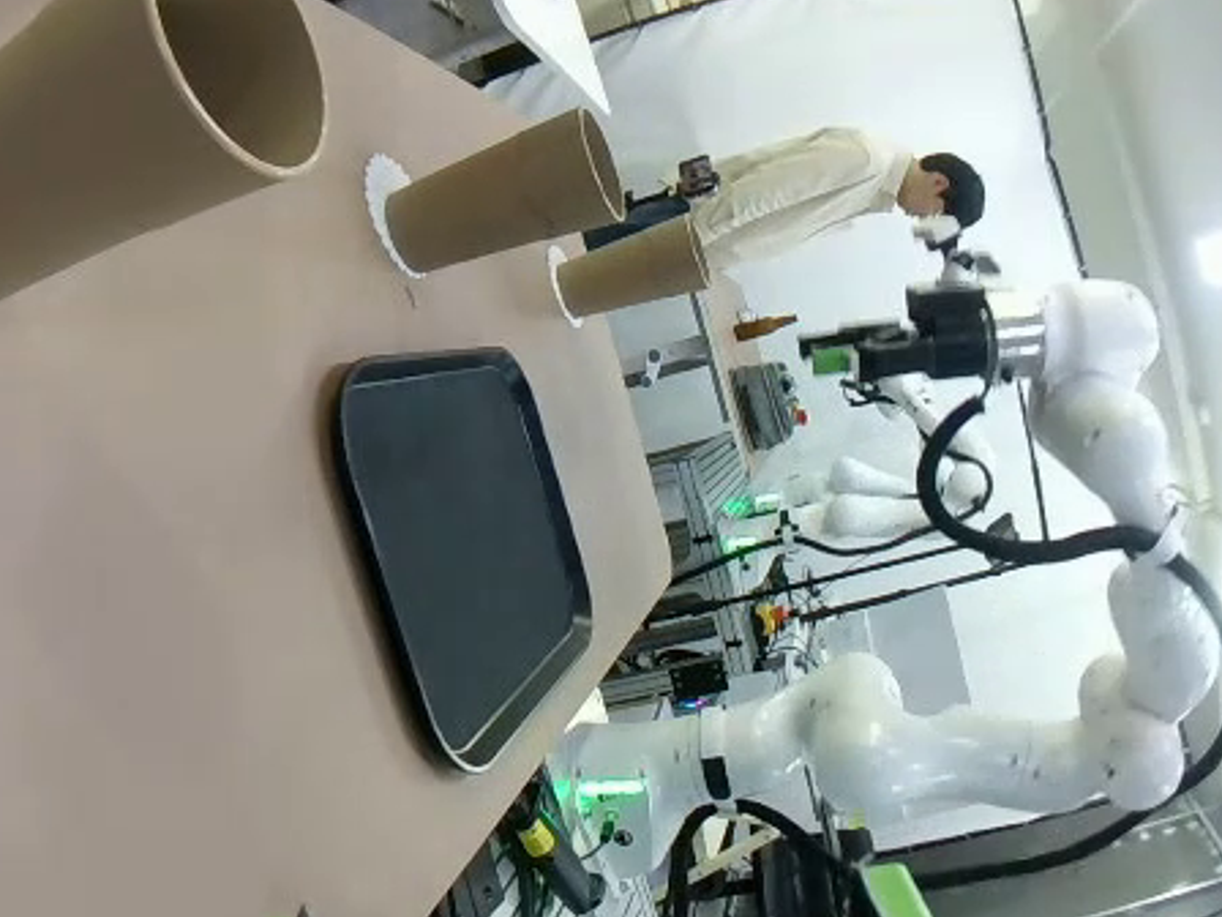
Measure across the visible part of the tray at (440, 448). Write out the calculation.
Physical size ≈ 27.7 cm
Edges: (413, 357), (521, 720)
Size in pixels = √((521 − 413)² + (720 − 357)²) = 379 px
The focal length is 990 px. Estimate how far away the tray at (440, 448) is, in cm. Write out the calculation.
Depth = focal length × physical size / size in pixels = 990 × 27.7 / 379 = 72.4 cm
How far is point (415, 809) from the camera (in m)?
0.546
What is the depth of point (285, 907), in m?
0.404
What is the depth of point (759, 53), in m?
3.154
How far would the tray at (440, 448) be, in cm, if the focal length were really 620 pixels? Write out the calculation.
Depth = focal length × physical size / size in pixels = 620 × 27.7 / 379 = 45.3 cm
